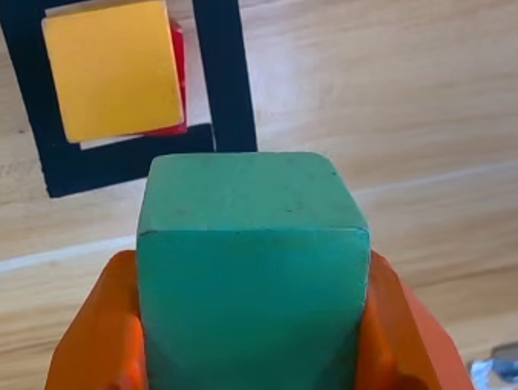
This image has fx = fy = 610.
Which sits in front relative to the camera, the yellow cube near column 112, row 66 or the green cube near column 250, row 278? The green cube is nearer the lens.
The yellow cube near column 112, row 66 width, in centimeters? Probably around 3.9 centimeters.
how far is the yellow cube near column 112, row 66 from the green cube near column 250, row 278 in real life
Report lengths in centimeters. Just about 10.6 centimeters.
